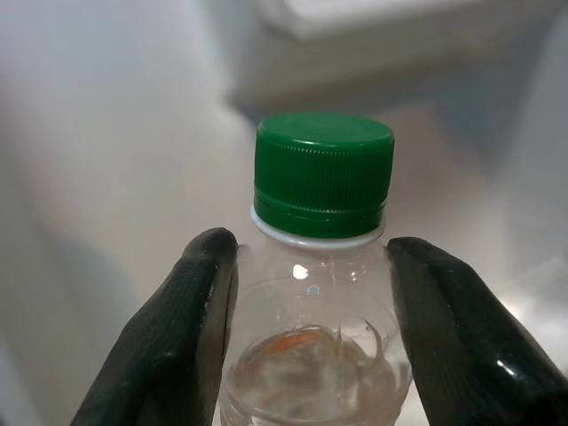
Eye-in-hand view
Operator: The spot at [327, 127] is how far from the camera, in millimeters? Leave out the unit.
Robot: 79
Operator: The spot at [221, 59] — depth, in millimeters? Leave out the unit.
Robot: 158
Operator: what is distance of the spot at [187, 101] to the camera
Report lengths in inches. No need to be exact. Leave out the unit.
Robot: 6
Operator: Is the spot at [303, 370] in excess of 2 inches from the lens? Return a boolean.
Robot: true
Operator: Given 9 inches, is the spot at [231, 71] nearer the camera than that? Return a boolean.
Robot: true
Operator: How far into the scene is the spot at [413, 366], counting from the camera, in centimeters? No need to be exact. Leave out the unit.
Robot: 9
